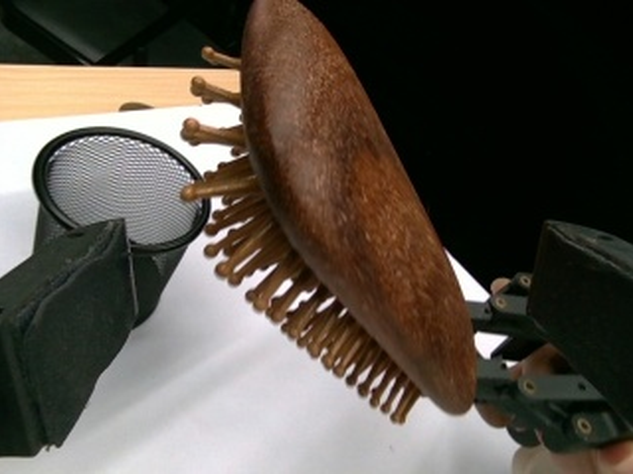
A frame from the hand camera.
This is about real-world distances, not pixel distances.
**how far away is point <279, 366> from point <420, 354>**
Approximately 0.223m.

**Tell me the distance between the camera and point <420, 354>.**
Approximately 0.113m.

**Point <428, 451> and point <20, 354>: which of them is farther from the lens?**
Point <428, 451>.

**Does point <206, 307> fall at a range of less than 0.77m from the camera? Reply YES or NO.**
YES.

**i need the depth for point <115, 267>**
Approximately 0.083m.

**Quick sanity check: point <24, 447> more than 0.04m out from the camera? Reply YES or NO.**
YES.

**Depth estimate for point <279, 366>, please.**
Approximately 0.319m.

